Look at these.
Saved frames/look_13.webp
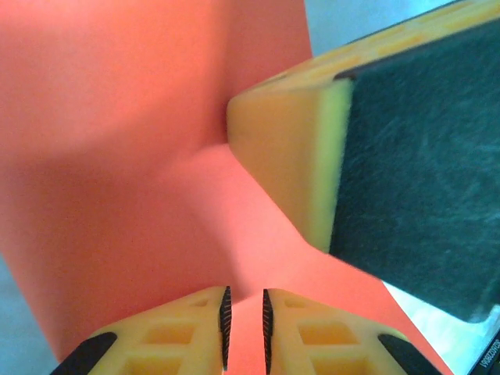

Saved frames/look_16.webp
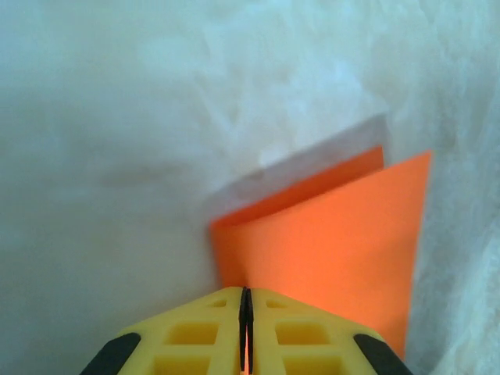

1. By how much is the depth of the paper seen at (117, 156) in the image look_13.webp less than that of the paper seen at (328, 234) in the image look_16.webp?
56 millimeters
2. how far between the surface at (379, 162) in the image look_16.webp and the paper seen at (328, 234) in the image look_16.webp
around 46 millimeters
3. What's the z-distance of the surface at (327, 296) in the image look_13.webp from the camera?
around 132 millimeters
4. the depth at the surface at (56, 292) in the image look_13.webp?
around 68 millimeters
